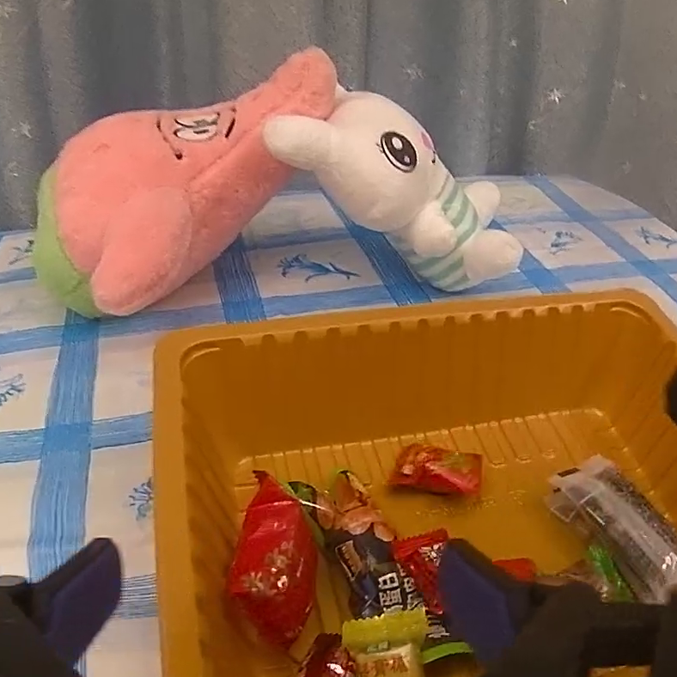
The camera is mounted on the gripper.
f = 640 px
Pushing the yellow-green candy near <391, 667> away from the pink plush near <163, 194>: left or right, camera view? Right
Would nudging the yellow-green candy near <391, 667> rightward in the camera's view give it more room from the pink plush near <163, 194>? Yes
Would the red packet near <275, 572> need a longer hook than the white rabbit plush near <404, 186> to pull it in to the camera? No
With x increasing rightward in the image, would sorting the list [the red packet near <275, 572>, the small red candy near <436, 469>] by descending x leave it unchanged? No
